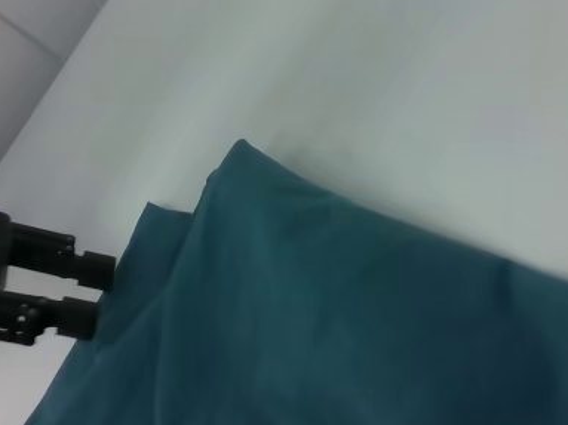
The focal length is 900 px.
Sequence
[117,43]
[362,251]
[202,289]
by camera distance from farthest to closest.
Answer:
1. [117,43]
2. [202,289]
3. [362,251]

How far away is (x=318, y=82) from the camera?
47.2 centimetres

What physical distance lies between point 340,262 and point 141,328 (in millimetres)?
140

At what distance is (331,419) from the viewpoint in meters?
0.335

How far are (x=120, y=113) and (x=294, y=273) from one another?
0.285m

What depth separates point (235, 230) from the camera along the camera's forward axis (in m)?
0.426

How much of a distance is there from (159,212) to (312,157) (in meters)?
0.116

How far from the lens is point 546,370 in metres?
0.291

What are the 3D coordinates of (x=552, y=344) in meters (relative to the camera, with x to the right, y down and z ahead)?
(0.087, 0.042, 0.295)

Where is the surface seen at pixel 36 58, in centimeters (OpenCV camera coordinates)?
(-21.4, -13.3, 76.9)

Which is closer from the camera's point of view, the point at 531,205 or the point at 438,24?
the point at 531,205

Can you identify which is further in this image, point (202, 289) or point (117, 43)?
point (117, 43)

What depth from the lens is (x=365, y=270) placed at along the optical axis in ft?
1.173

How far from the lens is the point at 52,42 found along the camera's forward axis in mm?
772

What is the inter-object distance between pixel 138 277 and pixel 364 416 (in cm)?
20.6

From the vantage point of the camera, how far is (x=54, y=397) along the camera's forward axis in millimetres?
490

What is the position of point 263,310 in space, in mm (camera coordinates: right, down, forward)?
(-9, 42, 389)

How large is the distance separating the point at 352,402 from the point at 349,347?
0.074 feet

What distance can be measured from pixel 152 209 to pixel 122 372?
0.354 feet

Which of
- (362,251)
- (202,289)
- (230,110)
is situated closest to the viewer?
(362,251)

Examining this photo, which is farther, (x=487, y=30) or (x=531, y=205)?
(x=487, y=30)

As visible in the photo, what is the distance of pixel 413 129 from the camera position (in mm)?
400

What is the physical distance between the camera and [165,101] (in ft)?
1.920
